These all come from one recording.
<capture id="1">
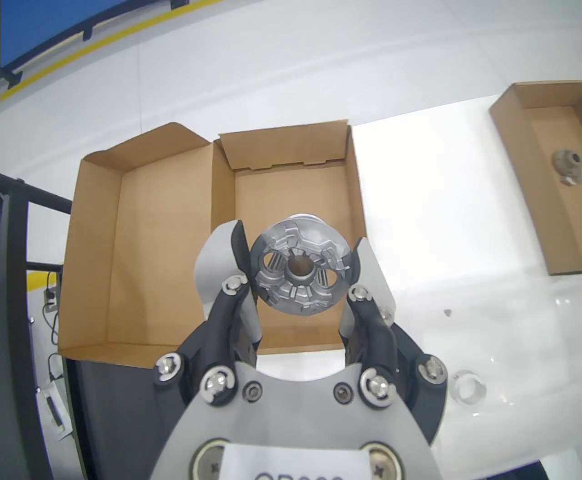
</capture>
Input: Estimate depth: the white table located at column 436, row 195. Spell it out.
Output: Thirty-five centimetres.
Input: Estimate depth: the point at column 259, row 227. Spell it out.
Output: Thirty-eight centimetres.
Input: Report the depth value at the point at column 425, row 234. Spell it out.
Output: Thirty-four centimetres.
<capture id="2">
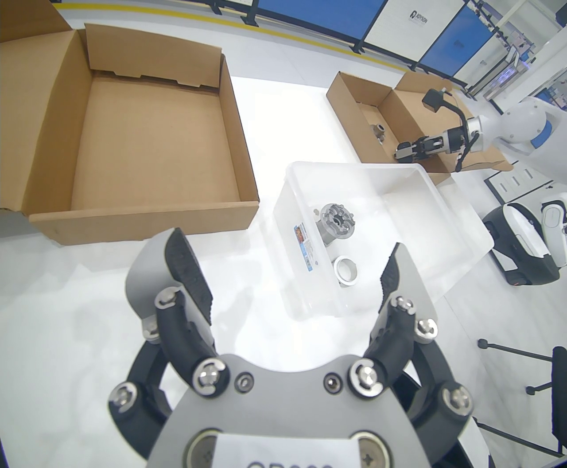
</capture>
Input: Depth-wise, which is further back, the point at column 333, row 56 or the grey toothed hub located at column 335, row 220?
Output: The point at column 333, row 56.
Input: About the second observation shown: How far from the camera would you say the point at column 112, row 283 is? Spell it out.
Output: Twenty-three centimetres.
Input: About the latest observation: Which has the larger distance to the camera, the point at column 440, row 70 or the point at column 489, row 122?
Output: The point at column 440, row 70.
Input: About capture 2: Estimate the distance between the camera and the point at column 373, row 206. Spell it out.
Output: Forty-four centimetres.
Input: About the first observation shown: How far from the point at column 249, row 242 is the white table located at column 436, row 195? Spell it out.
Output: Thirty-two centimetres.
